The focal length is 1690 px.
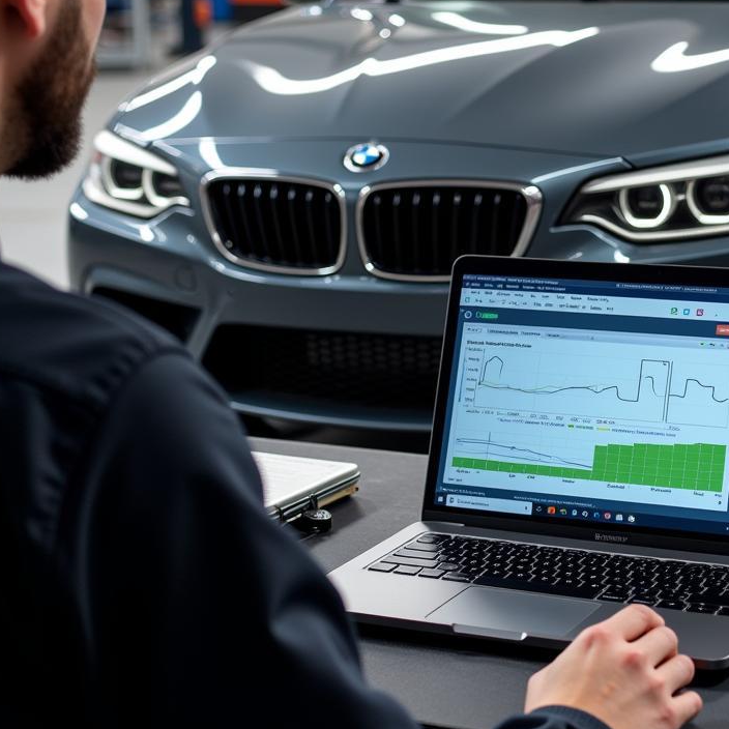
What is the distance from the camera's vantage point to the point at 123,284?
3526mm

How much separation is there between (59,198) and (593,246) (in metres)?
5.11

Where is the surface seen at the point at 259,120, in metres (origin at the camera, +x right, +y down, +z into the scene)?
(-0.21, -0.50, 3.42)

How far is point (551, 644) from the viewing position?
4.12 feet

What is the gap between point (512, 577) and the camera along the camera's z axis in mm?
1408

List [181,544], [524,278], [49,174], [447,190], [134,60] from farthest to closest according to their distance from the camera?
[134,60]
[447,190]
[524,278]
[49,174]
[181,544]

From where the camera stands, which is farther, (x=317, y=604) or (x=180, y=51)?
(x=180, y=51)

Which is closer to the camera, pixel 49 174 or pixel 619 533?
pixel 49 174

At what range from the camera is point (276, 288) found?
331 centimetres

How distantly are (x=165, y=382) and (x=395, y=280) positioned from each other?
2.43m

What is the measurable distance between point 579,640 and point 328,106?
2.38 m

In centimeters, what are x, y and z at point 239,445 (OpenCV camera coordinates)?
(-6, 4, 85)

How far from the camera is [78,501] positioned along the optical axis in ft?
2.63

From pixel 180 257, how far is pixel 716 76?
112cm

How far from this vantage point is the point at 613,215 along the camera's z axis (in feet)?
10.3

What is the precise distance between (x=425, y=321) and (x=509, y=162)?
34cm

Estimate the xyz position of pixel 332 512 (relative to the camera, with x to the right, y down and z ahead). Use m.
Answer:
(-0.03, 0.15, 1.67)

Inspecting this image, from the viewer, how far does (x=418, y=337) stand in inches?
127

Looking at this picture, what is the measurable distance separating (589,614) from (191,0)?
35.5 feet

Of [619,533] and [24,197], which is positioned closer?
[619,533]

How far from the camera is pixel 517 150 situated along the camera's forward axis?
10.4ft

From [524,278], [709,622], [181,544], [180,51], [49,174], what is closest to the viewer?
[181,544]

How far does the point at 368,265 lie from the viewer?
3.26 metres
